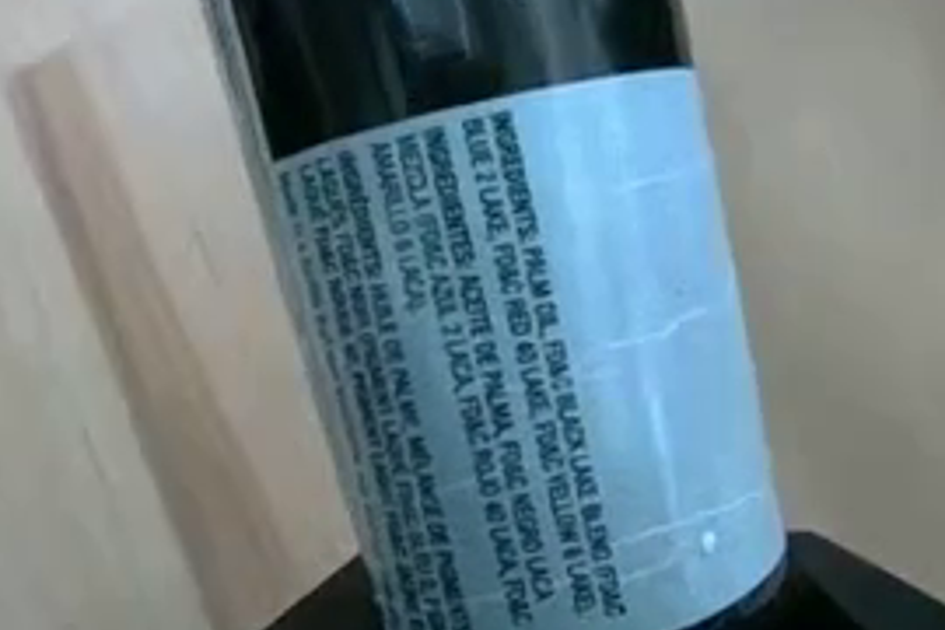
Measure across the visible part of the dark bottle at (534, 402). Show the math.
Actual span ≈ 3.1 cm
Edges: (331, 445), (749, 358)
Span in the image = √((749 − 331)² + (445 − 358)²) = 427 px
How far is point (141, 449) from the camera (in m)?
0.14
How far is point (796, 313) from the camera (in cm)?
13.6
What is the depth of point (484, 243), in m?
0.07
